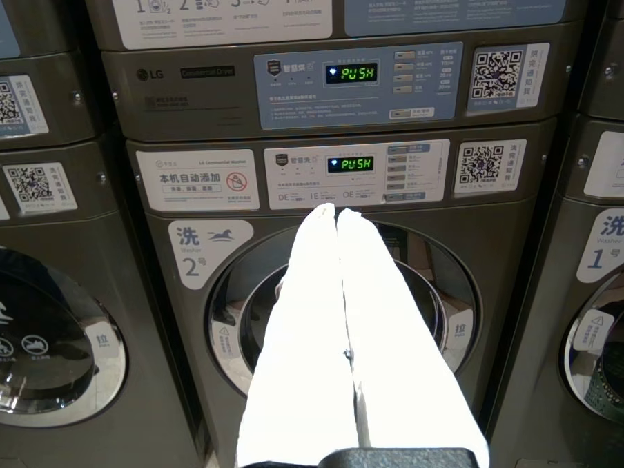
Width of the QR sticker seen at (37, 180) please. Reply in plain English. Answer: 0.095 m
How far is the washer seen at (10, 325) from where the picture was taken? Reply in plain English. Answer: Estimated at 0.946 m.
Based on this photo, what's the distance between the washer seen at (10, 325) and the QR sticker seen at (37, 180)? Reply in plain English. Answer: Best guess: 0.380 m.
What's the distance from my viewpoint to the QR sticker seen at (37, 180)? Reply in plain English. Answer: It's about 0.747 m away.
